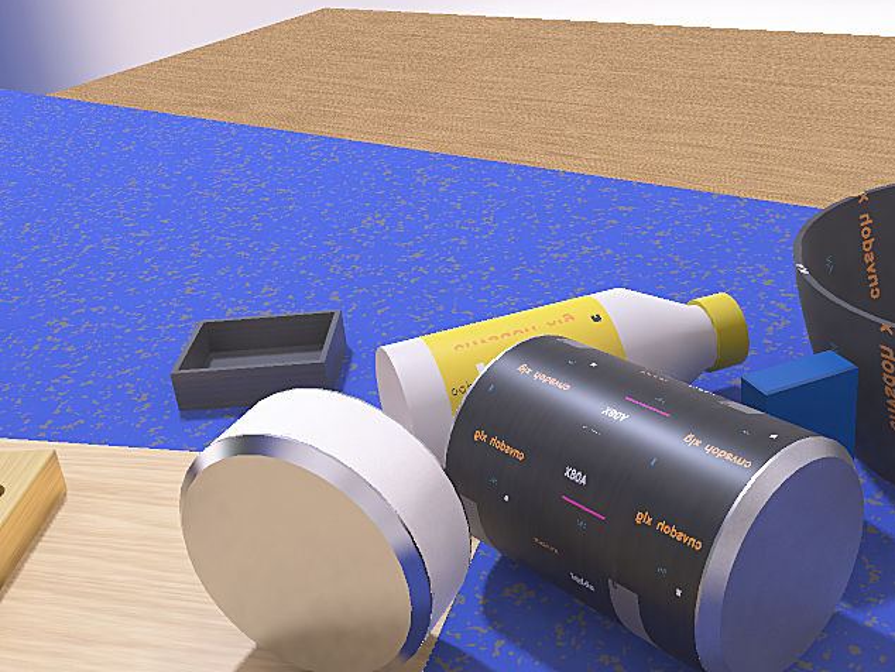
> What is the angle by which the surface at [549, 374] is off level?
13 degrees
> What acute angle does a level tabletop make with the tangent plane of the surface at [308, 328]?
90 degrees
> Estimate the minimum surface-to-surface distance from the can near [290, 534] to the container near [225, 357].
0.129 m
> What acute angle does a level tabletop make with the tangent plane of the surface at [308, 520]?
90 degrees
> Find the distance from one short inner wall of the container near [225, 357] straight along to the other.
0.063 m
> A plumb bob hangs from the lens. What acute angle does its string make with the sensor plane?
26 degrees
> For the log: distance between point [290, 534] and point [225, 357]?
0.240 m
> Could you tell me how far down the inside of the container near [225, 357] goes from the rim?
0.016 m
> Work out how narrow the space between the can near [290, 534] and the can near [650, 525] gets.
0.013 m
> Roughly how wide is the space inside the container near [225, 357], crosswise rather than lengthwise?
0.048 m
